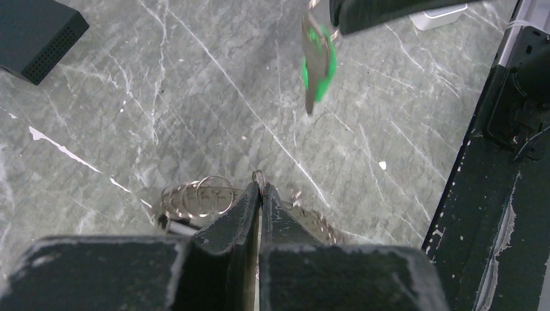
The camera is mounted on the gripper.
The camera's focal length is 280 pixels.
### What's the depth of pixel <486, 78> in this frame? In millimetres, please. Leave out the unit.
368

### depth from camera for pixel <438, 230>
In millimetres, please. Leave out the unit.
297

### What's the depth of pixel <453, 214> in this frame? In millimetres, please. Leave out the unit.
303

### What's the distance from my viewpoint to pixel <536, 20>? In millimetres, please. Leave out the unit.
406

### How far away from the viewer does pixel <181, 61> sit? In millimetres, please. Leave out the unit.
347

